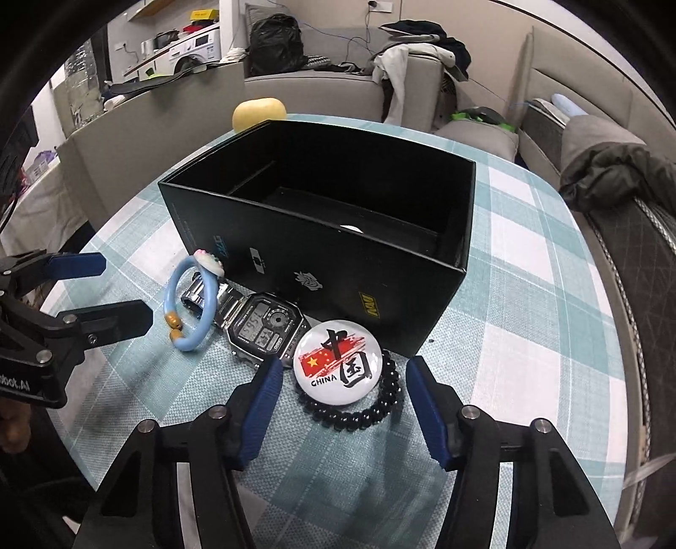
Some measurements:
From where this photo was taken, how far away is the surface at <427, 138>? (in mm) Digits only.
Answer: 363
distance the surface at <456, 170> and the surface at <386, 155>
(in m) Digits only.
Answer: 0.052
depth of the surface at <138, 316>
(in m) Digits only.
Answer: 0.096
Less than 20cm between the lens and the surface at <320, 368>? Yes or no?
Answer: yes
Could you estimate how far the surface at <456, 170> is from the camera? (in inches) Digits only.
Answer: 6.2
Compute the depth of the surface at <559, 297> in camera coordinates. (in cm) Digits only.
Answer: 17.3
